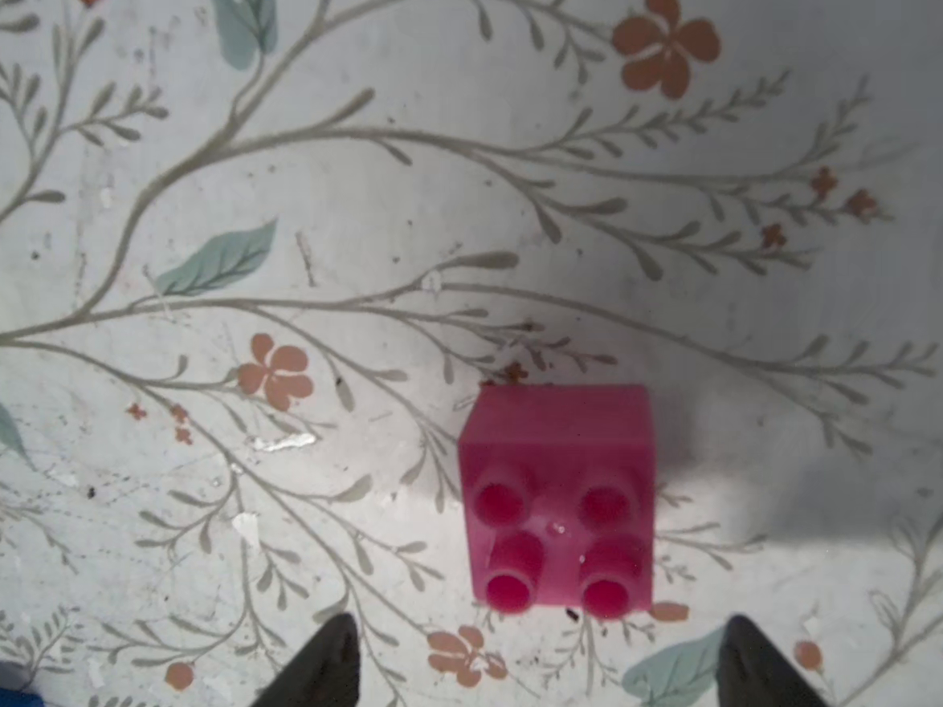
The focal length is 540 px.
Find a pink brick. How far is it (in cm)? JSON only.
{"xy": [559, 465], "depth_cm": 8.3}
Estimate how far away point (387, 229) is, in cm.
9.7
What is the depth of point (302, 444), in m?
0.114
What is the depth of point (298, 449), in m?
0.115
